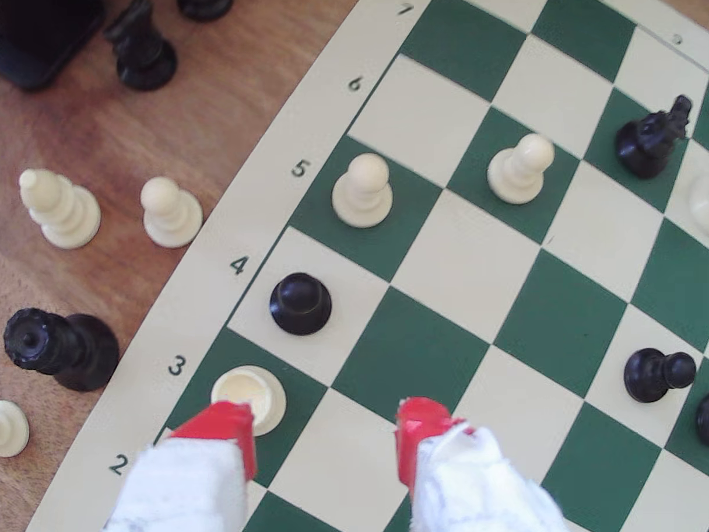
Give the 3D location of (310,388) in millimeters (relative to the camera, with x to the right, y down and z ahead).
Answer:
(-13, 37, 216)

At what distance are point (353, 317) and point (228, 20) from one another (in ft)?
0.38

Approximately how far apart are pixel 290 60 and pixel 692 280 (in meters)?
0.16

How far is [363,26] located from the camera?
0.24 meters

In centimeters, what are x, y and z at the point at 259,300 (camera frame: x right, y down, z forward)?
(-2.9, 1.1, 22.0)

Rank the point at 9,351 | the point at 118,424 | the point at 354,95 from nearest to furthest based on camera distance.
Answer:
1. the point at 9,351
2. the point at 118,424
3. the point at 354,95

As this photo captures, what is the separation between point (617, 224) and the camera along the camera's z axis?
0.774 ft

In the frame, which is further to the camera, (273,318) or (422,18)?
(422,18)

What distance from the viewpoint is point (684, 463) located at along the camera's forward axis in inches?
8.69

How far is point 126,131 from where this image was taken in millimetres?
230

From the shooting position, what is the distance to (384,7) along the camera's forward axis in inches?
9.69

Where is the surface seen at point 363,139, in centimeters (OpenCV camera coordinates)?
(0.3, -4.2, 23.4)

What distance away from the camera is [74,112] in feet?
0.76

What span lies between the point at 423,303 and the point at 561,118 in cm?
8.5

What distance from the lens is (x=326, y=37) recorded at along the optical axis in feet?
0.80

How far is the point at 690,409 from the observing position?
22.5 centimetres

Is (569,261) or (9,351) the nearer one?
(9,351)

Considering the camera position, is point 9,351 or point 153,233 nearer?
point 9,351

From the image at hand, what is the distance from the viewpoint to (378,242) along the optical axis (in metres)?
0.23

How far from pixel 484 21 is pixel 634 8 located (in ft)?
0.23

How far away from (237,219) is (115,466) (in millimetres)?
88

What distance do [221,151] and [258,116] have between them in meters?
0.02

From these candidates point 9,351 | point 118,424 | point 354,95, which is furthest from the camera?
point 354,95
